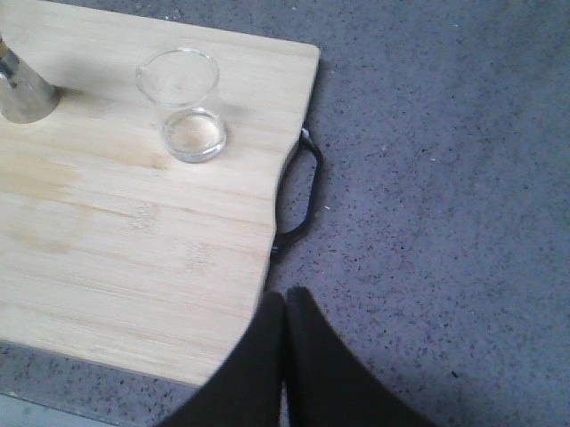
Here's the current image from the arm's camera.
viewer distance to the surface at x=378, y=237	29.8 centimetres
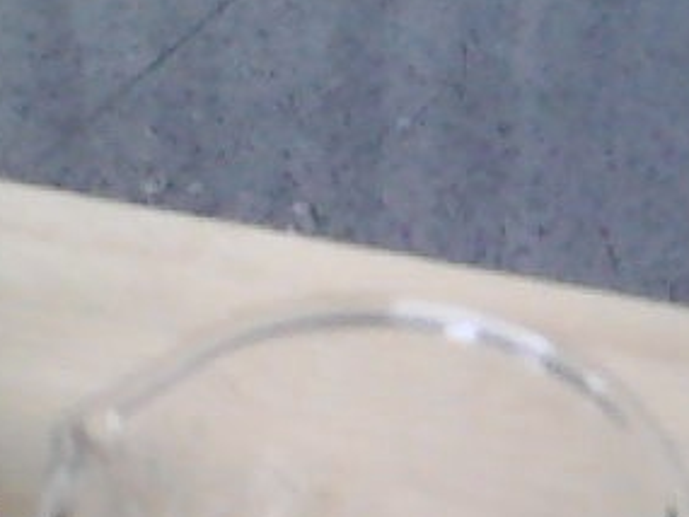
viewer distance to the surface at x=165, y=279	21.8 centimetres
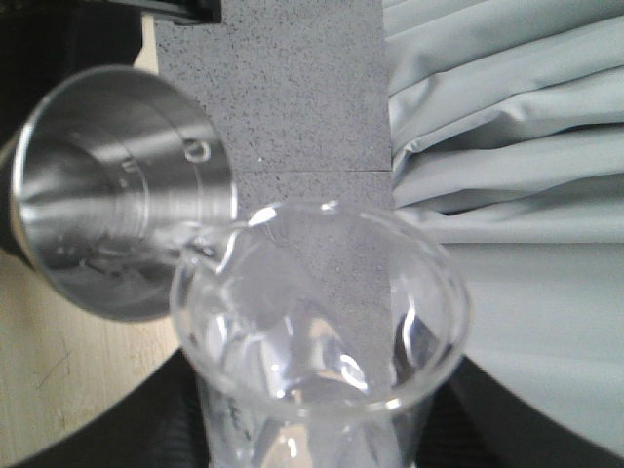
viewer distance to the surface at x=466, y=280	54.8 centimetres
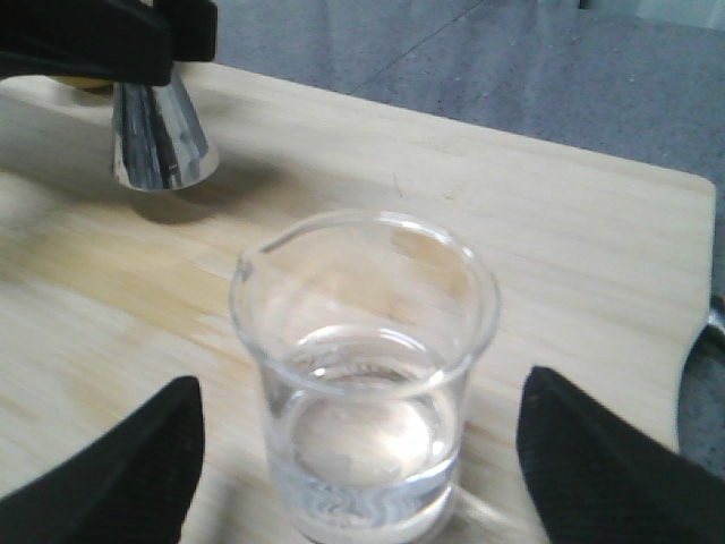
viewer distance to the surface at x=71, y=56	17.7 centimetres
